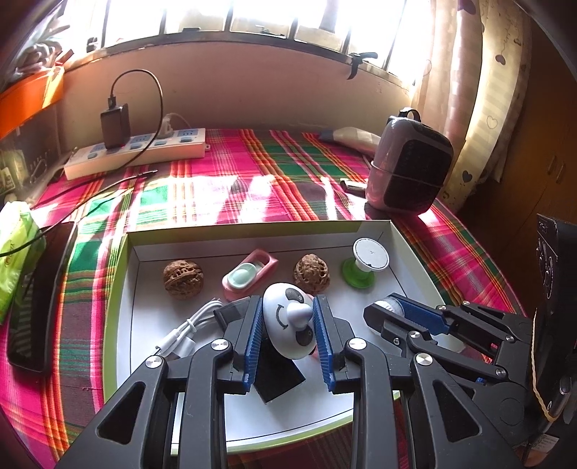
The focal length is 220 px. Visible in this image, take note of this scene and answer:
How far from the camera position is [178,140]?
27.6 centimetres

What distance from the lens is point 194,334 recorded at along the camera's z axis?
13.1cm

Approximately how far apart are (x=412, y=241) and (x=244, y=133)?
1.161 ft

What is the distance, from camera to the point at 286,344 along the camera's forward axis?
0.106m

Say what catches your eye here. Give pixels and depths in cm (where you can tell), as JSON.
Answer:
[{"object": "pink case", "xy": [249, 275], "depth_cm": 14.8}, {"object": "black block", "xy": [277, 375], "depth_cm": 10.6}, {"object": "green packet", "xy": [18, 256]}, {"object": "white panda-faced ball", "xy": [289, 328], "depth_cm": 10.6}, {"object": "white cable", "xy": [184, 333]}, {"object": "shallow white box", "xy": [133, 317], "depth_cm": 12.5}]

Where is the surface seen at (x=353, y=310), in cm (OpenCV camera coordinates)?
(5.3, 5.3, 17.0)

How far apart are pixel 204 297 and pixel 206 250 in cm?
3.8

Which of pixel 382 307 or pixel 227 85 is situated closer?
pixel 382 307

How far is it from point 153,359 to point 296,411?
3.69 inches

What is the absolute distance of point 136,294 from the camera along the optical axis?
0.451ft

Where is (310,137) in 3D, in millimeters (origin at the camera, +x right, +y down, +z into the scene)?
(49, -238, 451)

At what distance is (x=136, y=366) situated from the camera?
103 mm

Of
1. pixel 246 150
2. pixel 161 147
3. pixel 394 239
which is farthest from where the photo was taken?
pixel 246 150

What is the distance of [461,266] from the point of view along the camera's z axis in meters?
0.247

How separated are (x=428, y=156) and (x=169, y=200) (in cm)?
30.9

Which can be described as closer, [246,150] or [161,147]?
[161,147]

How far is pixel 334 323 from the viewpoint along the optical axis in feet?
0.303

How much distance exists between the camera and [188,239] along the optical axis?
156mm
